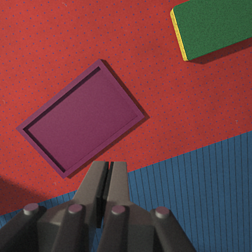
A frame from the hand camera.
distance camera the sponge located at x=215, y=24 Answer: About 29 cm.
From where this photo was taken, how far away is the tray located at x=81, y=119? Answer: About 34 cm.
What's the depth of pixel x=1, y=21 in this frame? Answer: About 31 cm.
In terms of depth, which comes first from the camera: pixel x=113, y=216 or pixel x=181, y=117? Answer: Pixel x=113, y=216.
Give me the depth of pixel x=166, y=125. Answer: About 35 cm.
